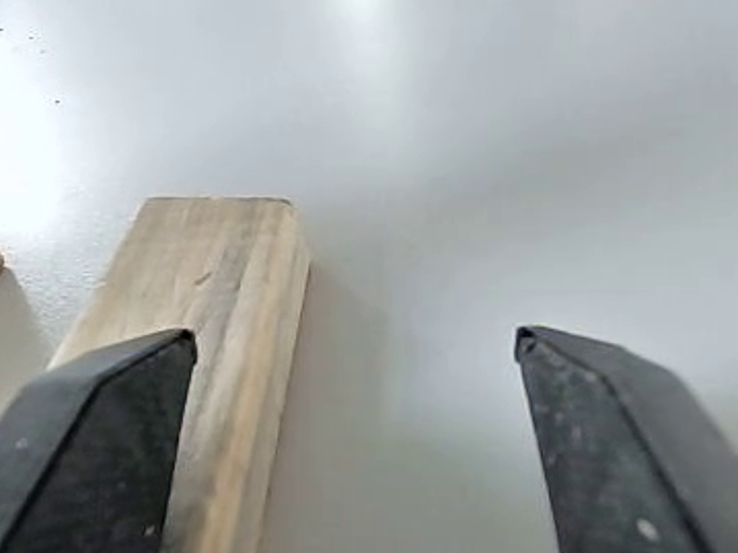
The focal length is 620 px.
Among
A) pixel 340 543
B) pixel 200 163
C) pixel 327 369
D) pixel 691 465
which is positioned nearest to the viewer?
pixel 691 465

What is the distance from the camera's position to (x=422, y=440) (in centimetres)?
9.6

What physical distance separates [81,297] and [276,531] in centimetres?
8.4

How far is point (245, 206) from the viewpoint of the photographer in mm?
139

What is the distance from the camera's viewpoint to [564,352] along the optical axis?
8.2 centimetres

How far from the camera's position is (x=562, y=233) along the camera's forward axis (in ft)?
0.420

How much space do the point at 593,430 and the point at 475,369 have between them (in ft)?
0.111

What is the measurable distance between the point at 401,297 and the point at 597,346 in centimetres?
4.8

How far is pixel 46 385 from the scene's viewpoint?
0.073 metres

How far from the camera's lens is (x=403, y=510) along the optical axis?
87mm

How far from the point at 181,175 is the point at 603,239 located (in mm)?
118

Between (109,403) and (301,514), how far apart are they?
34 mm

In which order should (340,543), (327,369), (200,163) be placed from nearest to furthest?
(340,543)
(327,369)
(200,163)

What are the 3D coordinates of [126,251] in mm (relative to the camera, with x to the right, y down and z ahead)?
(-52, -5, 133)

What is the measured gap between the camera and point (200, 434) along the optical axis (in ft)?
0.318

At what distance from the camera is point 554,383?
0.086m

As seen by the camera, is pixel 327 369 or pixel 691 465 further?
pixel 327 369

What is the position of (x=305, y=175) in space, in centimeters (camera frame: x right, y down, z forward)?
(-1.7, -2.7, 16.8)

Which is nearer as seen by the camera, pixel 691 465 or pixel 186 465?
pixel 691 465

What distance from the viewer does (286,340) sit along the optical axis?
115mm

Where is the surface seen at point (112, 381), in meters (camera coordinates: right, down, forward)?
(-0.031, 0.013, 0.075)

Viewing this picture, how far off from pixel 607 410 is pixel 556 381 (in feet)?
0.051

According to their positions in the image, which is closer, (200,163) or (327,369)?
(327,369)
